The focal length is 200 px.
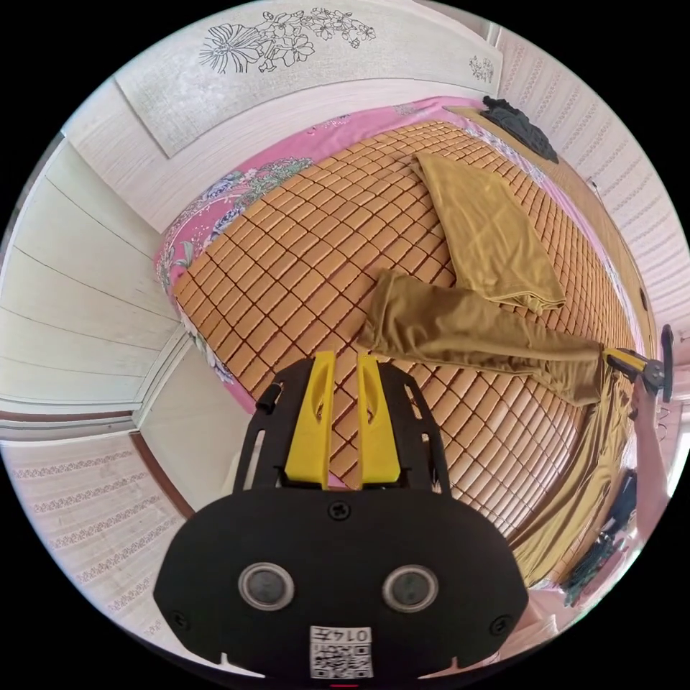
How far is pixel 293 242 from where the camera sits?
0.830ft

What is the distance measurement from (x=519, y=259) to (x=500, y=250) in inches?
1.63

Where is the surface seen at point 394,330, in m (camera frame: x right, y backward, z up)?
(0.057, -0.235, 0.025)

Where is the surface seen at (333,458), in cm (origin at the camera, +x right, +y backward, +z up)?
(-1.6, -21.7, -12.5)

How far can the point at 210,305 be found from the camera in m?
0.24

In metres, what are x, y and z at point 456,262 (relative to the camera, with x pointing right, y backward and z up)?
(0.144, -0.228, 0.116)

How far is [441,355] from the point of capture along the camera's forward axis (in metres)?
0.23

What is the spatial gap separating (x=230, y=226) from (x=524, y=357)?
488mm

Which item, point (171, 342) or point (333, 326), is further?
point (171, 342)

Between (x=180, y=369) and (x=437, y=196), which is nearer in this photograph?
(x=437, y=196)

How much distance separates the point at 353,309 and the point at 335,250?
0.288ft

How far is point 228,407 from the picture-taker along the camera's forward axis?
0.78 metres

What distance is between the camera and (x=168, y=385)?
78.8 centimetres

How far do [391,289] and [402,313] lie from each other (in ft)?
0.11

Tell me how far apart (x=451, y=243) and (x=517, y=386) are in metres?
0.22

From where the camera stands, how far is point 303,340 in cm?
23.6

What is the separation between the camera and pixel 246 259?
0.25 meters

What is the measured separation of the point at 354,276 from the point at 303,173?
240 mm

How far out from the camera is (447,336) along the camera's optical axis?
0.23m

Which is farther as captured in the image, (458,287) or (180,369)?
(180,369)

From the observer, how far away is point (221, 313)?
9.49 inches
